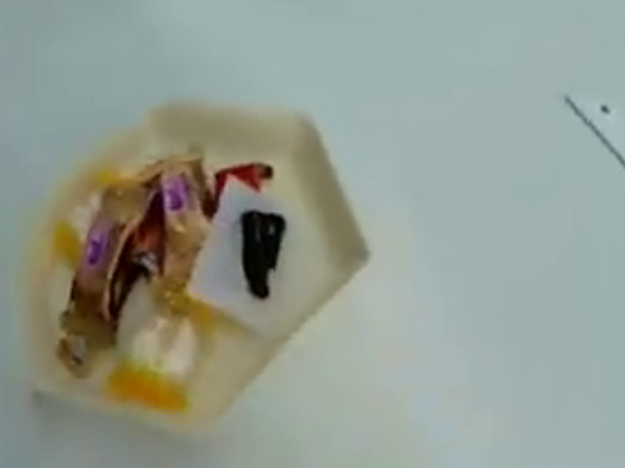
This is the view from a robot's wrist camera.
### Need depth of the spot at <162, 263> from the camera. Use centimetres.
24.5 centimetres.

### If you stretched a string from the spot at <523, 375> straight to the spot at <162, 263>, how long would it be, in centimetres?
20.2 centimetres.

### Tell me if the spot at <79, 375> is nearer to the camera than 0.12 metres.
No.

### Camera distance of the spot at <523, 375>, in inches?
9.0 inches.

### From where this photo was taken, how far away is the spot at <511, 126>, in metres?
0.333 metres.

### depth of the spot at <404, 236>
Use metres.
0.279 metres.

